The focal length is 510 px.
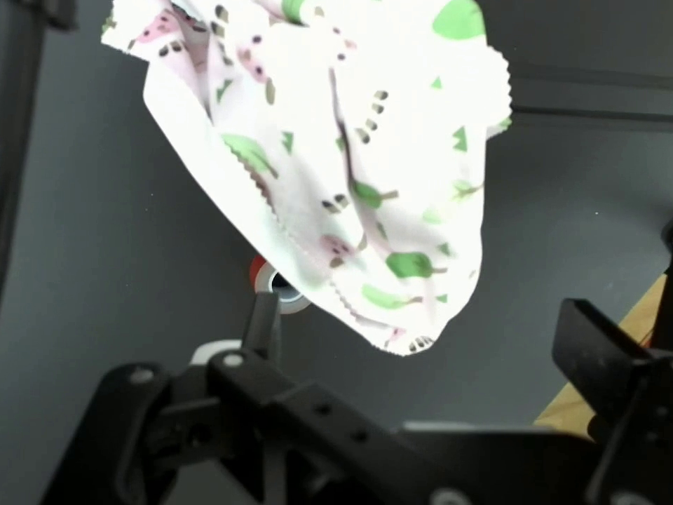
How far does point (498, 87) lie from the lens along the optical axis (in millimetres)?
153

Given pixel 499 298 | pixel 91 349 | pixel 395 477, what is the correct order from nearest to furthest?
pixel 395 477 → pixel 91 349 → pixel 499 298

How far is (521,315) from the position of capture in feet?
1.683

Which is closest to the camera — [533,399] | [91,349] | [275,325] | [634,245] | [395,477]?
[395,477]

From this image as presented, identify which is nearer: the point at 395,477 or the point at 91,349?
the point at 395,477

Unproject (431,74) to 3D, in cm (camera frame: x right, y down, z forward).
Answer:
(2.5, -4.8, 13.9)

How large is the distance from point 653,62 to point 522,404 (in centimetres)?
35.4

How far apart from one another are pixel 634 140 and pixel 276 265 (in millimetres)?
430

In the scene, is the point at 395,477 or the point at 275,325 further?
the point at 275,325

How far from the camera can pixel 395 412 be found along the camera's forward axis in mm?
504

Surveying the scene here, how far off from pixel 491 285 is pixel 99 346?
1.124ft

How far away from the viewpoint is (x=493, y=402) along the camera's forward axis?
0.543 m

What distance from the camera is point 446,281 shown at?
0.587ft

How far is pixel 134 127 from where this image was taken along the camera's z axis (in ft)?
1.118

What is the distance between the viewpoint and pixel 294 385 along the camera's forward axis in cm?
10.3

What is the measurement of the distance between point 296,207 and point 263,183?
15 mm

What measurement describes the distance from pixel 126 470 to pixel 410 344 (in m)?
0.132

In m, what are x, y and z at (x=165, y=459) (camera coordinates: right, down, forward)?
(-0.037, 0.045, 0.110)

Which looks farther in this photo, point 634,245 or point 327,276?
point 634,245

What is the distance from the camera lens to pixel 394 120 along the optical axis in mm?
140

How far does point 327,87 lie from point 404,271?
7.0 centimetres

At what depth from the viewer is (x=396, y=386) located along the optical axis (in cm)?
49.3

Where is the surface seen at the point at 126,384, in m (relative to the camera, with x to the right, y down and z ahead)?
(-0.042, 0.026, 0.102)
